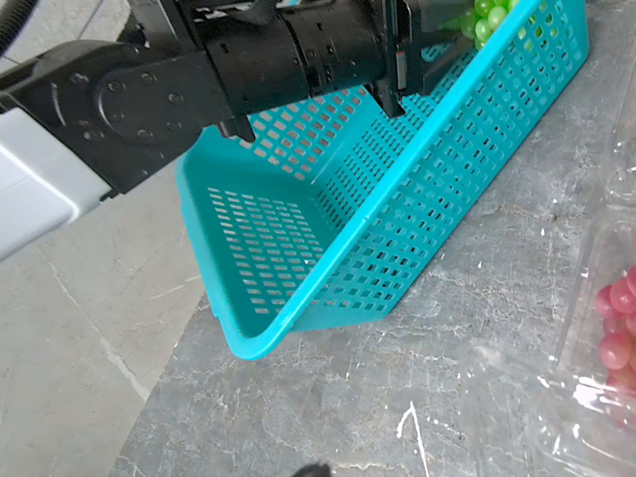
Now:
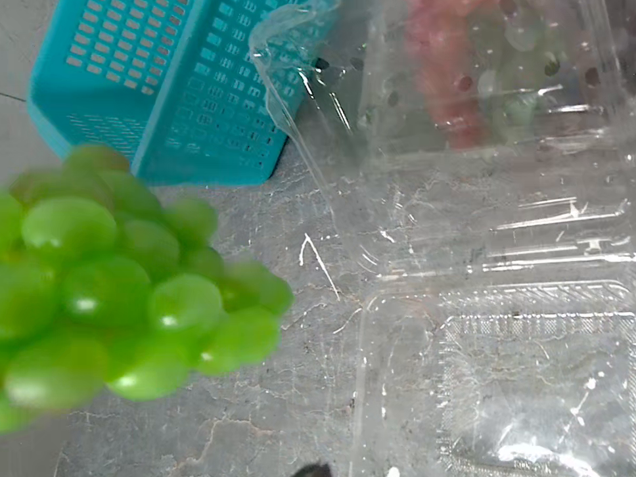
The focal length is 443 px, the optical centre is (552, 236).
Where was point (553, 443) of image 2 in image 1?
out of view
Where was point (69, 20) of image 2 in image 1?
hidden
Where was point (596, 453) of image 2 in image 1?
out of view
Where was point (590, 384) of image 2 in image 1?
out of view
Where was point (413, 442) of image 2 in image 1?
out of view
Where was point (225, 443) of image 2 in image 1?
out of view
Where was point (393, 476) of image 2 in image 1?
out of view
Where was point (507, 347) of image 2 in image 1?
out of view
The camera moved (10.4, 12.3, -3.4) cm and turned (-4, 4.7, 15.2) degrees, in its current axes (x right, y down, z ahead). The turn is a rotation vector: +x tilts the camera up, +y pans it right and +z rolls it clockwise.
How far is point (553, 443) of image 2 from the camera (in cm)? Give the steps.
Same point in image 1: out of view, so can't triangulate
Depth by eye ≈ 25.4 cm
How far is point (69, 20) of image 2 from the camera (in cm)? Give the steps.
Same point in image 1: hidden, so can't triangulate
Depth by eye ≈ 39.9 cm
